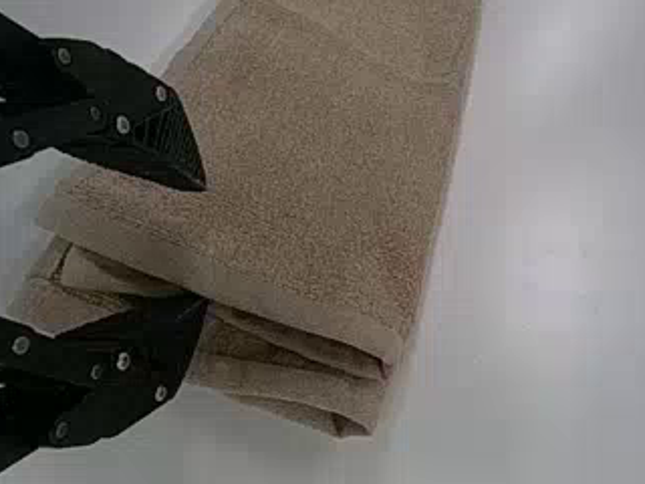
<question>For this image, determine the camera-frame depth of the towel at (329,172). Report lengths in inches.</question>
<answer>10.5 inches</answer>
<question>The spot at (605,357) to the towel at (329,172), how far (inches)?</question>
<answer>8.6 inches</answer>
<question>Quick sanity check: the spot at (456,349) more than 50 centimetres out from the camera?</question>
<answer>no</answer>
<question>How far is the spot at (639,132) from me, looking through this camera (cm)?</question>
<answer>39.7 centimetres</answer>
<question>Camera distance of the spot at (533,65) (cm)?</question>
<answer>39.7 centimetres</answer>
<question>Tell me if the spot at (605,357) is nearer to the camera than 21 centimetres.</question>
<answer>no</answer>
